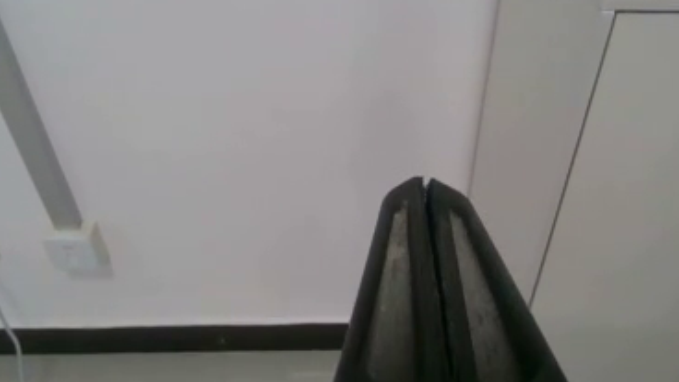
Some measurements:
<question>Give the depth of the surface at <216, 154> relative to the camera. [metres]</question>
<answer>0.929 metres.</answer>
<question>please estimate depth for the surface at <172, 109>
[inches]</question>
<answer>34.6 inches.</answer>
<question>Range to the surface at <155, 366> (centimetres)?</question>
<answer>120.7 centimetres.</answer>
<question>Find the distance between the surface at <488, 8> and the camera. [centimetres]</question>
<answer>78.2 centimetres.</answer>
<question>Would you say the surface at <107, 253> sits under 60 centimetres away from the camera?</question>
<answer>Nope.</answer>
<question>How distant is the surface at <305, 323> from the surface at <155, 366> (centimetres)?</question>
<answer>31.2 centimetres.</answer>
